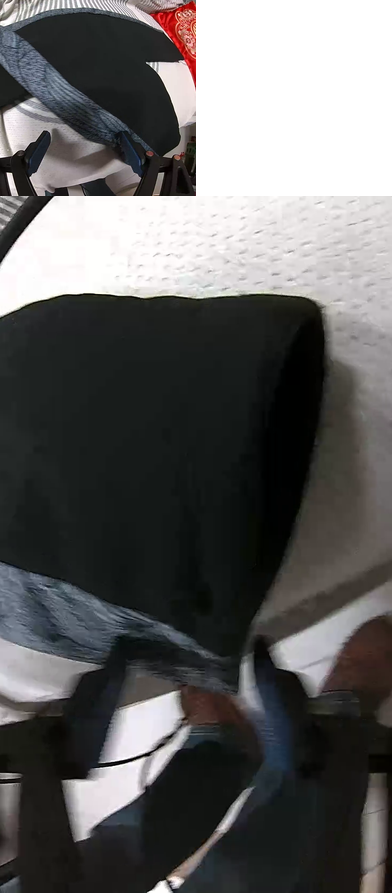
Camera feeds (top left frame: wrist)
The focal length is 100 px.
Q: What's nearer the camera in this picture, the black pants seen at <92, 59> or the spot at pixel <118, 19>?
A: black pants seen at <92, 59>
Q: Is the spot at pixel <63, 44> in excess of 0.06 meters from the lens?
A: yep
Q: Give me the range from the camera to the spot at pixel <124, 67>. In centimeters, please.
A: 16.8
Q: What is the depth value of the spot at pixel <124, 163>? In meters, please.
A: 0.149
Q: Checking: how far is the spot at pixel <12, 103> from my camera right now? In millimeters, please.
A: 114
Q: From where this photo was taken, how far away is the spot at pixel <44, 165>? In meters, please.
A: 0.115
